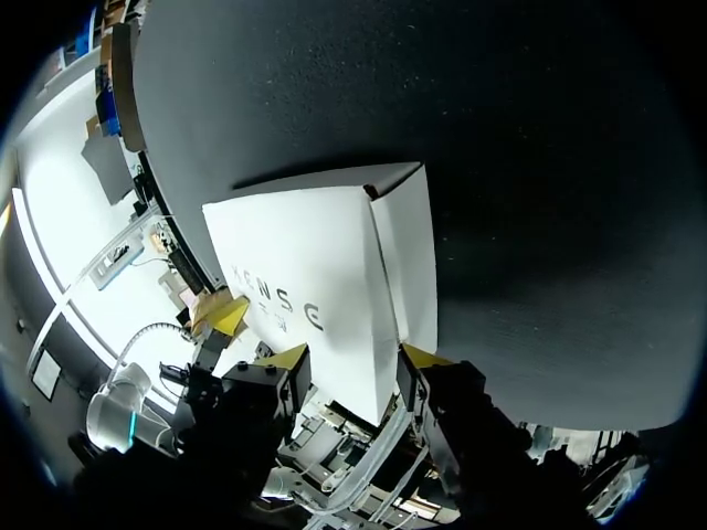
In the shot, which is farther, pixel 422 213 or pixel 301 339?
pixel 301 339

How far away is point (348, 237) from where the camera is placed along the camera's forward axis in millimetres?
79

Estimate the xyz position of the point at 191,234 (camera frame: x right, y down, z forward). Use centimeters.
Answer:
(-42.6, -8.0, 49.0)

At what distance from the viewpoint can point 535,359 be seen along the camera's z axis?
11.2cm

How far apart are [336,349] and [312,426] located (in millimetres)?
6236

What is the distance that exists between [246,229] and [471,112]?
13.3cm

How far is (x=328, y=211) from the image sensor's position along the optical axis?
0.261 feet

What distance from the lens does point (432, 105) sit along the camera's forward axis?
7.1 cm

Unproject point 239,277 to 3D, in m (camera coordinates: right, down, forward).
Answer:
(-0.102, 0.011, 0.185)

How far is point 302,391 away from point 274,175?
14.2cm

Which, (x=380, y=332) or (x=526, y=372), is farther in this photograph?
(x=526, y=372)

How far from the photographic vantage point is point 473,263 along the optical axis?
0.10 m

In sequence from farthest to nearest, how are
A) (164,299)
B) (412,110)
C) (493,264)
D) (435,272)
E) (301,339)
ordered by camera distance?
(164,299)
(301,339)
(435,272)
(493,264)
(412,110)

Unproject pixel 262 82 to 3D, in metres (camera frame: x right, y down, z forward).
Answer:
(-0.058, -0.114, 0.103)

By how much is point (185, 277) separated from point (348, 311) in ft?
4.80

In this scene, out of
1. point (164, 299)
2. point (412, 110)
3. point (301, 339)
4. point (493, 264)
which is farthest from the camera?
point (164, 299)

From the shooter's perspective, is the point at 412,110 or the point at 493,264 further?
the point at 493,264

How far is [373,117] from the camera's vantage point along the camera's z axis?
0.289ft

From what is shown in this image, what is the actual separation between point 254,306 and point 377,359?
0.13 meters

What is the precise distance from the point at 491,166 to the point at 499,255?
0.04 m

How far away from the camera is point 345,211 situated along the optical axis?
0.246ft

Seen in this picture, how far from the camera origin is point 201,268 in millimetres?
1153

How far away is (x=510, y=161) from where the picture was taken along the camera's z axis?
67 millimetres
